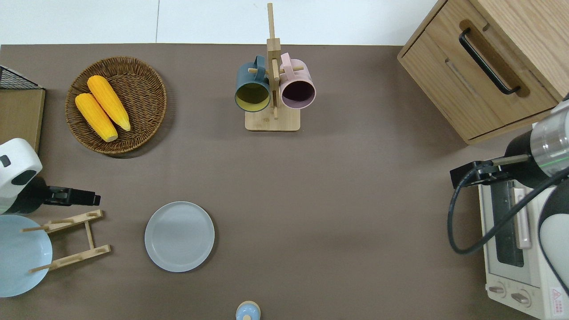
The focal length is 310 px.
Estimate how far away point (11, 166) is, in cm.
46.0
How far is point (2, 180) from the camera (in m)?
0.451
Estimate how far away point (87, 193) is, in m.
0.583
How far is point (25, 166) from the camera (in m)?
0.465
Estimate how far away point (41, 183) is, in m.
0.532
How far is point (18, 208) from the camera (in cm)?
50.2
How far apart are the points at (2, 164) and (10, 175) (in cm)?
2.2
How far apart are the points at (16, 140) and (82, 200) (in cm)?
14.8
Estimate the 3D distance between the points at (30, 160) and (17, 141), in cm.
4.3
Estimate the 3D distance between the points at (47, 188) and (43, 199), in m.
0.019
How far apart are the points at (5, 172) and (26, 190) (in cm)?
5.6
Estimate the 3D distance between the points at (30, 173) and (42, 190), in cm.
7.3
